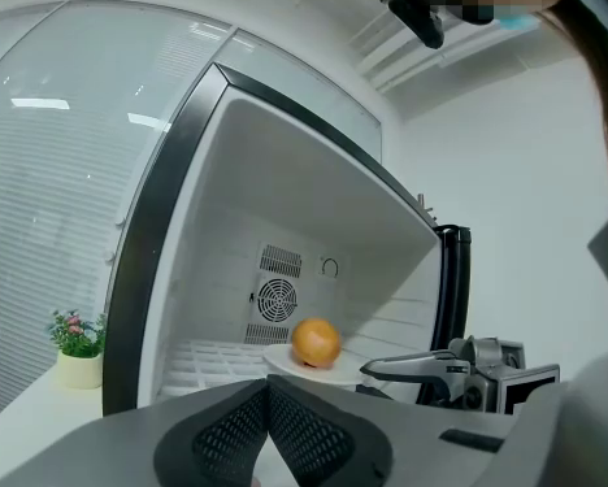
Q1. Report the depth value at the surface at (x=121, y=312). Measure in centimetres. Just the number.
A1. 7.0

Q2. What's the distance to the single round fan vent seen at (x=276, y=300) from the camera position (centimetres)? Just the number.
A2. 34.6

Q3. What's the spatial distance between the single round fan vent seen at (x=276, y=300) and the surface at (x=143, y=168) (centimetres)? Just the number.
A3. 56.9

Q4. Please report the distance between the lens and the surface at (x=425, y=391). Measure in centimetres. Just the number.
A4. 24.7

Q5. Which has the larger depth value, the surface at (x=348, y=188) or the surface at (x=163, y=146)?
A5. surface at (x=348, y=188)

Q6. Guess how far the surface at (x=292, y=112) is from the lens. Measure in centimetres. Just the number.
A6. 16.1

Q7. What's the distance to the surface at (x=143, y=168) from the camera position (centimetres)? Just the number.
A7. 47.5

